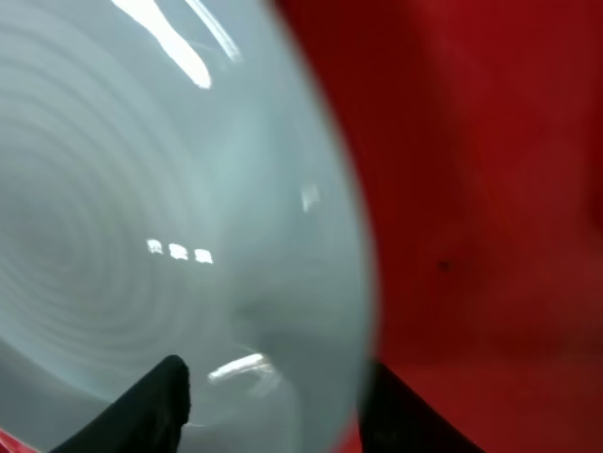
depth from camera for point (92, 408)
Answer: 15.2 cm
Need depth of point (391, 326) from the camera.
Answer: 9.9 cm
Can you tell how far point (249, 127) is from the camera?
Answer: 8.1 cm
How far off is point (16, 100) from whoever took this picture?
Answer: 9.4 cm
Between point (94, 424) and point (416, 185), what's closest to the camera?
Answer: point (94, 424)
Estimate the camera's range to point (534, 176).
Answer: 7.5 cm
